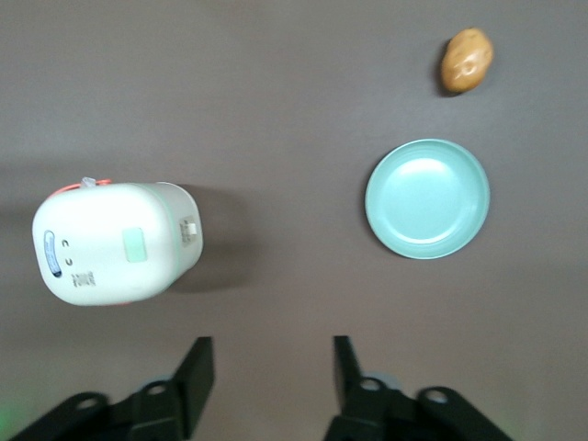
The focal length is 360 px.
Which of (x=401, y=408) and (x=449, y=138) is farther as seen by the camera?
(x=449, y=138)

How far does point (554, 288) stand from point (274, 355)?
0.513 meters

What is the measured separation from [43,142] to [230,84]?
359mm

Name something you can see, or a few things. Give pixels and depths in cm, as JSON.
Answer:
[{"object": "cooker", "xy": [115, 243], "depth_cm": 45.7}]

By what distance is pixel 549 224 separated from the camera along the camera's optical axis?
59.9 centimetres

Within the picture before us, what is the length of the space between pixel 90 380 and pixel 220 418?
27.0 centimetres

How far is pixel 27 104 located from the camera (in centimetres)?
62.8

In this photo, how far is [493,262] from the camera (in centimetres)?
61.4

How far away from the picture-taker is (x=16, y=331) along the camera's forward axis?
690 millimetres

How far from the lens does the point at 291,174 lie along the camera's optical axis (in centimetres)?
61.6

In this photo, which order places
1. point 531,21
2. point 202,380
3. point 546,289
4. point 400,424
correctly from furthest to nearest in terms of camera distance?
point 546,289 → point 531,21 → point 202,380 → point 400,424

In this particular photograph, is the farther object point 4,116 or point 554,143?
point 4,116

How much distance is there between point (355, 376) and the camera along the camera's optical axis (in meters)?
0.112

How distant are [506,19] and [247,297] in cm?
63.6

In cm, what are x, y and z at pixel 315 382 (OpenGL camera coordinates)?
(3.3, -30.5, -66.5)

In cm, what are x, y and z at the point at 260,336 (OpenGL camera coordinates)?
(-7.0, -21.6, -65.9)

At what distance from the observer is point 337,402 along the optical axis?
26.30 inches

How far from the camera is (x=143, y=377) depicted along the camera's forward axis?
26.99 inches
